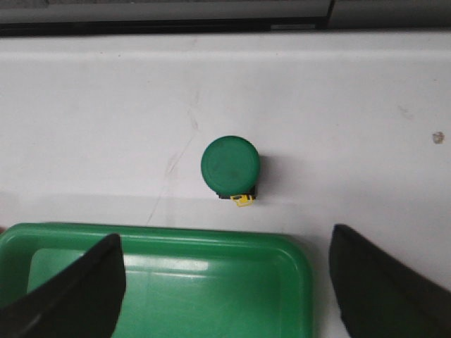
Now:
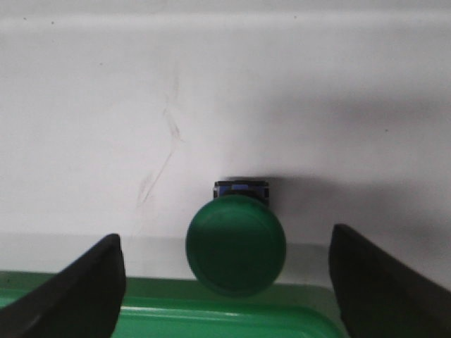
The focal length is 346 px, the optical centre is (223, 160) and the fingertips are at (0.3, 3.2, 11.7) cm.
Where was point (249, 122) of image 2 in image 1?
[245, 118]
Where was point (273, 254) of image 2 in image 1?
[252, 168]
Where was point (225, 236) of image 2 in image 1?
[224, 158]
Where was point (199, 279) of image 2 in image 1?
[208, 183]
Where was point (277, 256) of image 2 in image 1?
[255, 170]
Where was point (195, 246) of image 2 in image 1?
[206, 165]
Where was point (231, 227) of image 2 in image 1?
[227, 152]
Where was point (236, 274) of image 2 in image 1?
[230, 179]
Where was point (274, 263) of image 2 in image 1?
[253, 170]
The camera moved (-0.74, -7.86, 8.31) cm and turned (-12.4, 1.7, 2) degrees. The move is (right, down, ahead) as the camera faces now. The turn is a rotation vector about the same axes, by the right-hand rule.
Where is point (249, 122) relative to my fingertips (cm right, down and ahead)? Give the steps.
Match in image 1: (245, 118)
Lens distortion: small
Without the rotation = (245, 118) rotated by (12.4, -1.7, -2) degrees = (233, 38)
Shift in y = 38 - 122 = -84 px
Pixels from centre = 38 - 160 = -122 px
Depth = (focal length * move down - pixels from centre * move ahead) / shift = (346 * (-7.86) - (-122) * 8.31) / (-84) = (-2719.56 - (-1013.82)) / (-84) = -1705.74 / (-84) = 20.3 cm
Right of the camera = (x - centre x) * depth / focal length = (249 - 223) * 20.3 / 346 = 1.5 cm
Down from the camera = (y - centre y) * depth / focal length = (122 - 160) * 20.3 / 346 = -2.2 cm
Offset = (right, down, depth) - fingertips = (1.5, -2.2, 20.3) - (0.3, 3.2, 11.7) = (1.2, -5.4, 8.6) cm
Between the fingers? no
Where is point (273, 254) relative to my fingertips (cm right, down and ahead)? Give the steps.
Match in image 1: (252, 168)
Lens distortion: small
Without the rotation = (252, 168) rotated by (12.4, -1.7, -2) degrees = (241, 91)
Shift in y = 91 - 254 = -163 px
Pixels from centre = 91 - 160 = -69 px
Depth = (focal length * move down - pixels from centre * move ahead) / shift = (346 * (-7.86) - (-69) * 8.31) / (-163) = (-2719.56 - (-573.39)) / (-163) = -2146.17 / (-163) = 13.2 cm
Right of the camera = (x - centre x) * depth / focal length = (273 - 223) * 13.2 / 346 = 1.9 cm
Down from the camera = (y - centre y) * depth / focal length = (254 - 160) * 13.2 / 346 = 3.6 cm
Offset = (right, down, depth) - fingertips = (1.9, 3.6, 13.2) - (0.3, 3.2, 11.7) = (1.6, 0.4, 1.5) cm
Between the fingers? maybe
